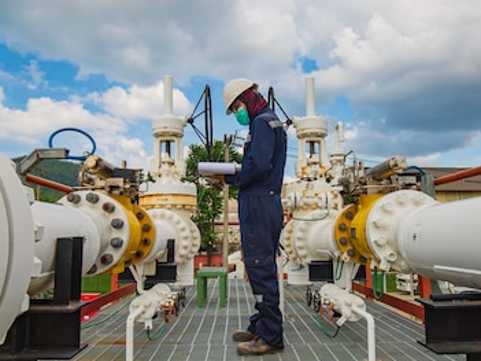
### Estimate depth: the worker in blue coveralls seen at (259, 213). No need to be exact.
3.9 metres.

